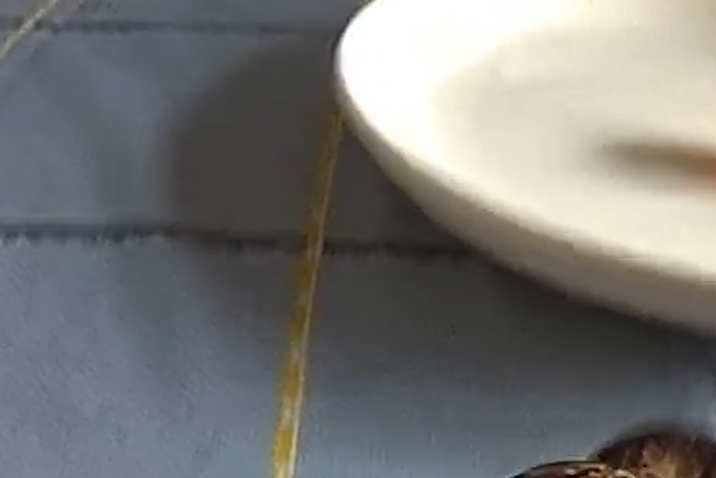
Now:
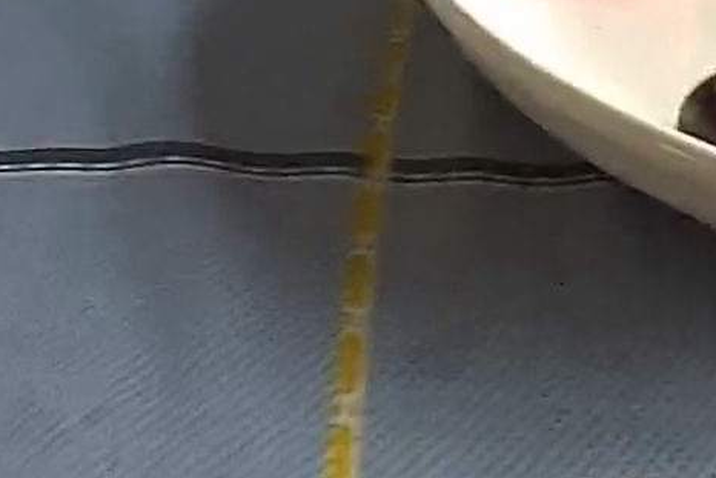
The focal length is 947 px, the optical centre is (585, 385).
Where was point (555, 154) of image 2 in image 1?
[449, 238]
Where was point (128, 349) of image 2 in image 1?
[129, 368]
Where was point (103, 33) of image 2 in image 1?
[96, 135]
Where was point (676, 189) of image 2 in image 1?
[529, 255]
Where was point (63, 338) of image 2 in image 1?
[80, 359]
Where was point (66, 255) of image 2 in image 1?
[79, 302]
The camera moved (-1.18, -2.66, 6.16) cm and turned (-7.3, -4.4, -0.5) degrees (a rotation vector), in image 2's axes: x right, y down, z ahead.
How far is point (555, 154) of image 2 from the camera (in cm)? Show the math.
Same point in image 1: (449, 238)
Lens distortion: small
With the camera's turn undone = (449, 238) rotated by (7.3, 4.4, 0.5) degrees = (522, 112)
Parallax in y = 112 − 154 = -42 px
Pixels from centre = 112 − 385 = -273 px
Depth = (focal length × move down − pixels from centre × move ahead) / parallax = (947 × (-2.66) − (-273) × 6.16) / (-42) = (-2519.02 − (-1681.68)) / (-42) = -837.34 / (-42) = 19.9 cm
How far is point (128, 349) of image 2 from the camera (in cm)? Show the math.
Same point in image 1: (129, 368)
Lens distortion: too large to triangulate
Depth ≈ 16.0 cm
